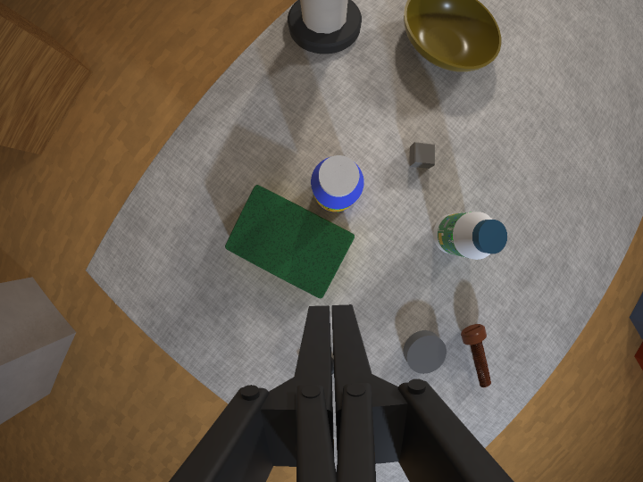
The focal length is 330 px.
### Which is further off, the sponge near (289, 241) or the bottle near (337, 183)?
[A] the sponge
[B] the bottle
A

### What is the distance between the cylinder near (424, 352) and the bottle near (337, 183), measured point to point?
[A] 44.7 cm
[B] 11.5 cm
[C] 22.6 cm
C

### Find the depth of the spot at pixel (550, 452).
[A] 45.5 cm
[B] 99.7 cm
B

